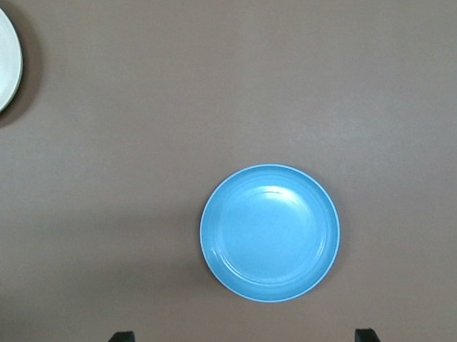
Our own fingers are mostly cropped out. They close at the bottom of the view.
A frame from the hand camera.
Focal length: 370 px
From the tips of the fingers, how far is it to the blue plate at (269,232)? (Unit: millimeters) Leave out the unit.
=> 379
